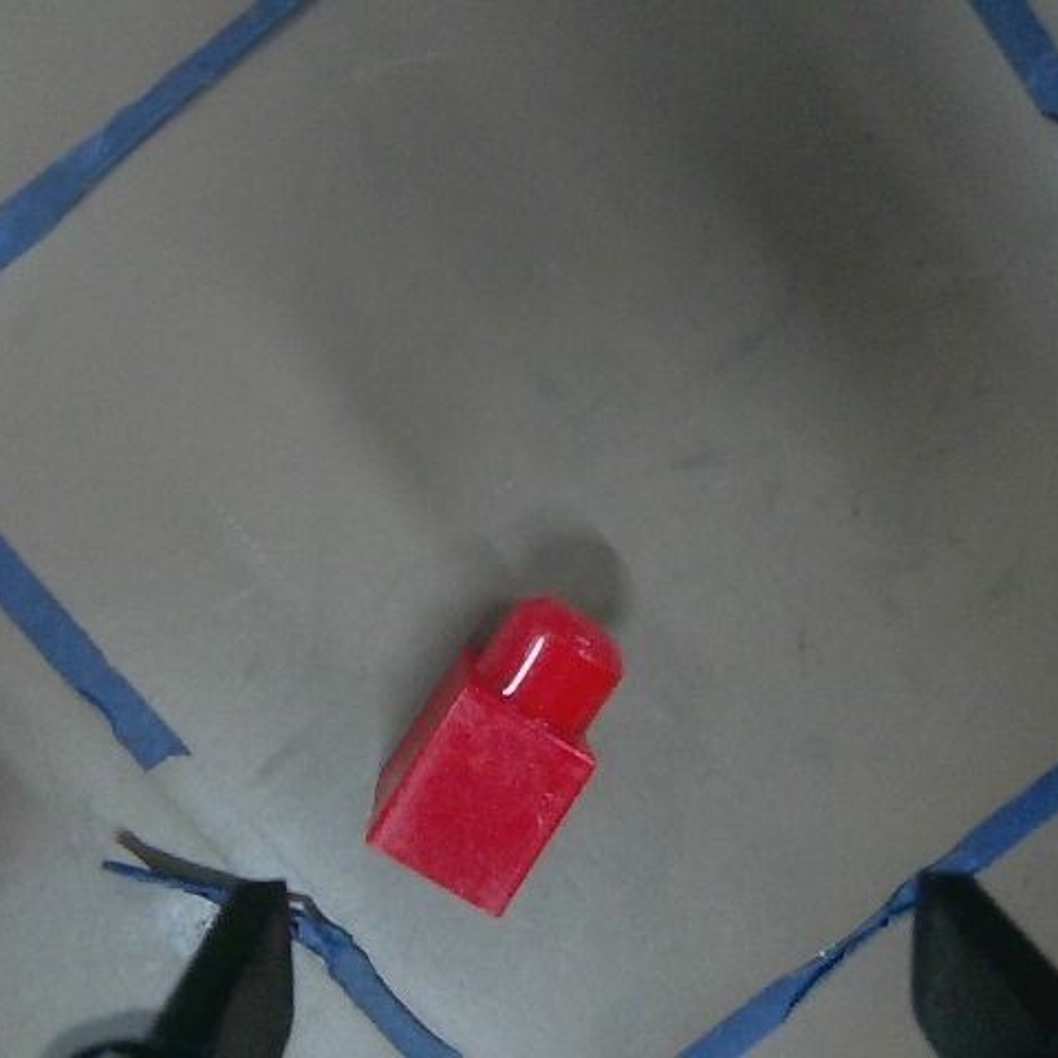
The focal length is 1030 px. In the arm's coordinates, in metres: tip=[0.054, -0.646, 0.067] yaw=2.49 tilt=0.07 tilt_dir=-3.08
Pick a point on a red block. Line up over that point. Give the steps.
Red block: pixel (497, 770)
Going straight down, the gripper lands at: (571, 814)
Gap right in the picture ≈ -0.014 m
Gap up in the picture ≈ 0.010 m
Picture right, in the arm's axes = (cos(yaw), sin(yaw)) = (cos(2.49), sin(2.49)) = (-0.795, 0.606)
Picture up, in the arm's axes = (-sin(yaw), cos(yaw)) = (-0.606, -0.795)
Move = gap right * picture right + gap up * picture up = -0.014 * (-0.795, 0.606) + 0.010 * (-0.606, -0.795) = (0.005, -0.016) m
New position = tip + move = (0.054, -0.646) + (0.005, -0.016) = (0.059, -0.662) m
Distance to move = sqrt(0.005^2 + (-0.016)^2) = 0.017 m
Lined up before the move (within 0.02 m)? 0.017 < 0.02, so yes
